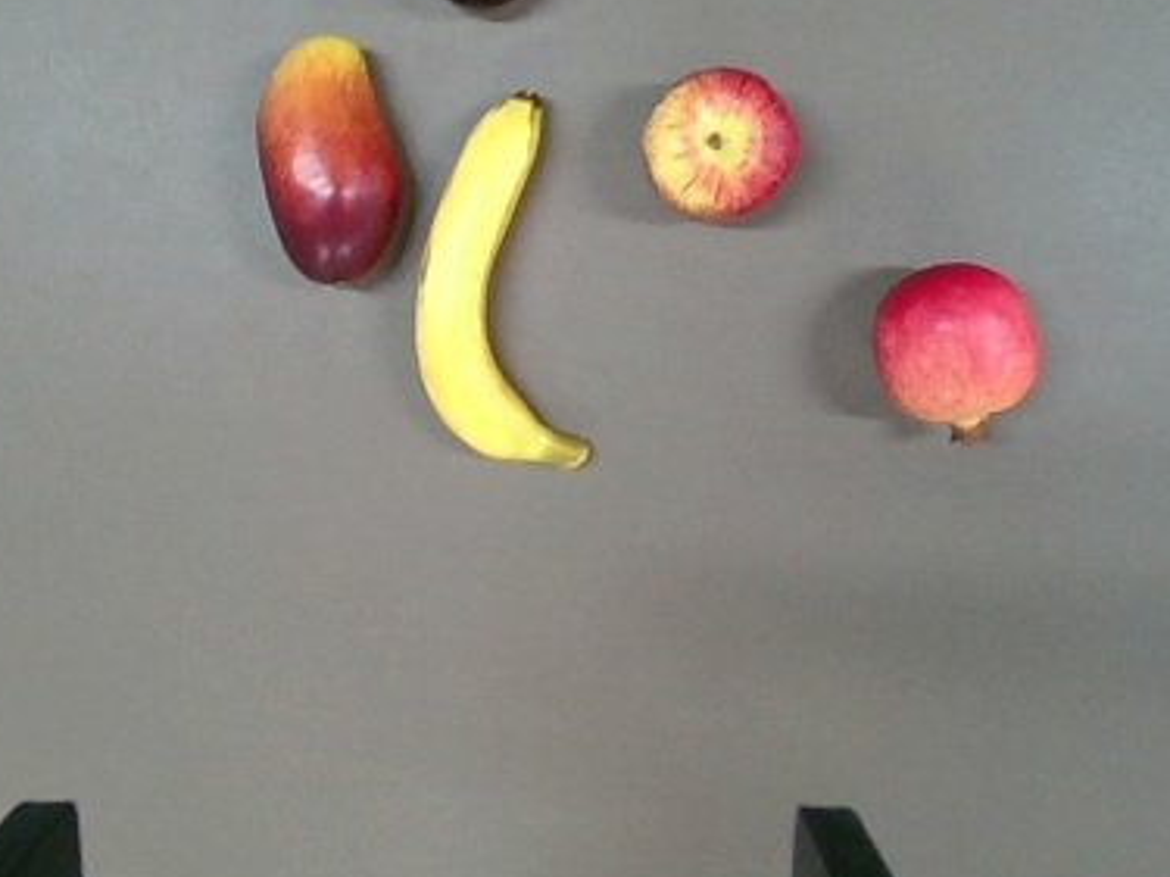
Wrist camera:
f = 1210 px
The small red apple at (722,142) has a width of 2.7 inches.
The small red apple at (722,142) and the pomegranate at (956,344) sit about 5.6 inches from each other.
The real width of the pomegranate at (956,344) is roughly 3.1 inches.
